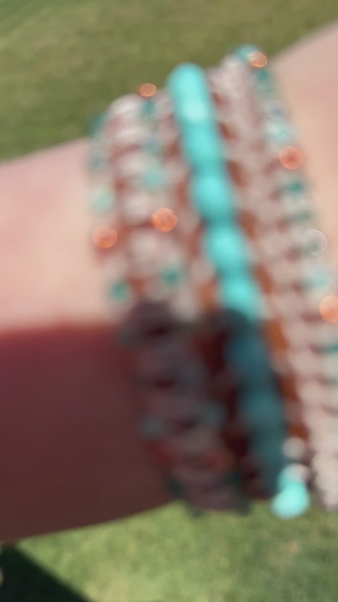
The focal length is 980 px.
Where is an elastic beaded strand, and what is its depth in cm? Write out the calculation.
Pixel: (240, 280)
Endpoints: (186, 65), (271, 487)
Size in pixels = √((271 − 186)² + (487 − 65)²) = 430 px
Actual size ≈ 5.8 cm
Depth = focal length × actual size ÷ size in pixels = 980 × 5.8 ÷ 430 = 13.2 cm
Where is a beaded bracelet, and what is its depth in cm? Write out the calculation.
Pixel: (170, 371)
Endpoints: (113, 120), (202, 504)
Size in pixels = √((202 − 113)² + (504 − 120)²) = 394 px
Actual size ≈ 5.3 cm
Depth = focal length × actual size ÷ size in pixels = 980 × 5.3 ÷ 394 = 13.2 cm
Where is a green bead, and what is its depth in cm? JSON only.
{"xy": [212, 196], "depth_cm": 13.1}
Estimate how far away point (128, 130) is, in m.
0.142
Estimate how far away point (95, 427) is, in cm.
14.4
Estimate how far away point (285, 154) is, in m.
0.141
